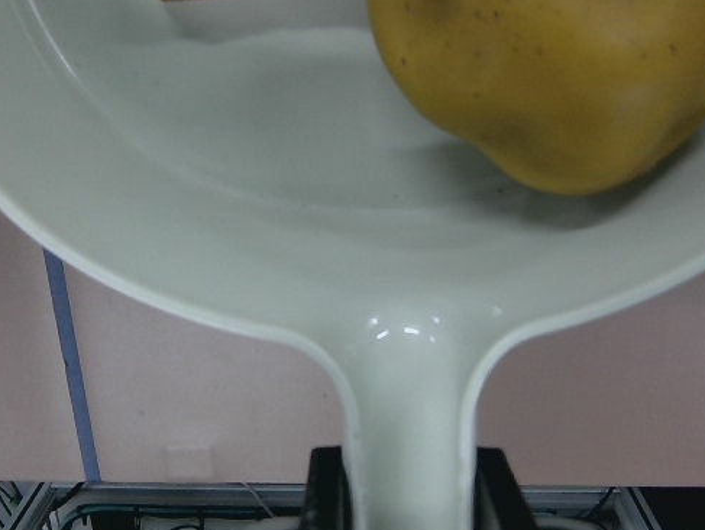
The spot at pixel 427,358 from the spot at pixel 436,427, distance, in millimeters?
15
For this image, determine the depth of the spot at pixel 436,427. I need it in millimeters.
140
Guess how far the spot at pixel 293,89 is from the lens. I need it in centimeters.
19.0
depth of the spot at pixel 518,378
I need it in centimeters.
41.9
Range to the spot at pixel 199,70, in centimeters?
18.7
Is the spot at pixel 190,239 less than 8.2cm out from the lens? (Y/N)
N
